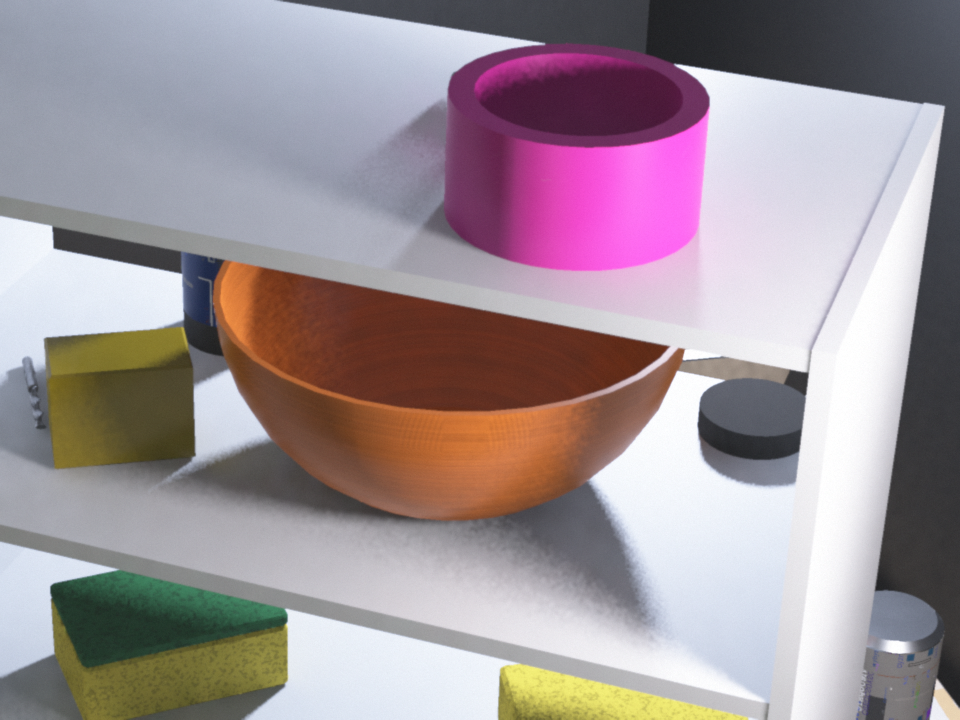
(1) Which is closer to the camera if you compare pixel [883, 580] and the block at [120, 397]?
Solution: block at [120, 397]
(2) What's the camera depth reading for the sponge at [161, 644] (cm)? Roughly is fine. Number only.
Solution: 106
(3) camera to the cap at [752, 418] distance pls
Answer in cm. Roughly is fine. Number only.
Solution: 101
(4) need distance the block at [120, 397] to the cap at [752, 418]
Answer in cm. Roughly is fine. Number only.
Solution: 27
(5) Looking at this photo, what's the depth of pixel [375, 393] (cm)? Roughly is fine. Number only.
Solution: 103
(6) Give me the depth of pixel [218, 51]. Answer in cm. Roughly is fine. Number only.
Solution: 100
